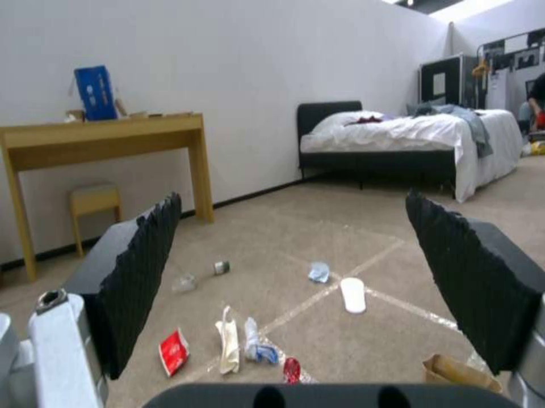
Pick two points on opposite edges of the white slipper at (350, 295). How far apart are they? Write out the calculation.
True size ~ 9.5 cm
Endpoints: (342, 296), (364, 294)
Apparent size = sqrt((364 - 342)**2 + (296 - 294)**2) = 22 px
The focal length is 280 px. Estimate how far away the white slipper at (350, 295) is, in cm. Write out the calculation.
Distance = focal length * true size / apparent size = 280 * 9.5 / 22 = 120.9 cm
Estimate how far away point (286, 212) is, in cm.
262.9
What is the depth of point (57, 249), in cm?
224.4
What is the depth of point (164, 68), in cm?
266.4
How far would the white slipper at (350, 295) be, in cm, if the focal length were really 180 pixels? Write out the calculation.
Distance = focal length * true size / apparent size = 180 * 9.5 / 22 = 77.7 cm
